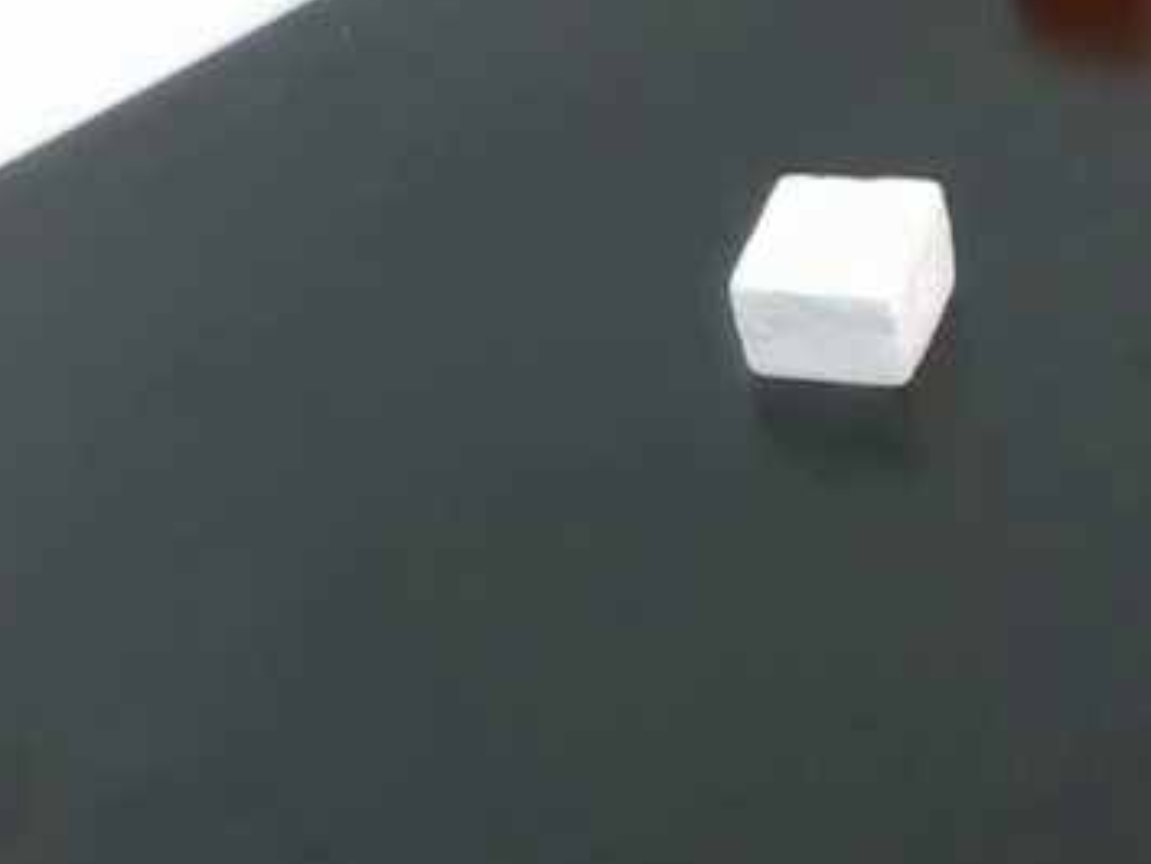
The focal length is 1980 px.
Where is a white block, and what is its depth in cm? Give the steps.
Position in the image: (846, 278)
Edges: (732, 278), (953, 285)
Apparent size = √((953 − 732)² + (285 − 278)²) = 221 px
Actual size ≈ 4.7 cm
Depth = focal length × actual size ÷ apparent size = 1980 × 4.7 ÷ 221 = 42.1 cm
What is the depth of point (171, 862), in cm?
38.0
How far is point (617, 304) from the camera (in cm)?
45.1
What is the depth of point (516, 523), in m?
0.413
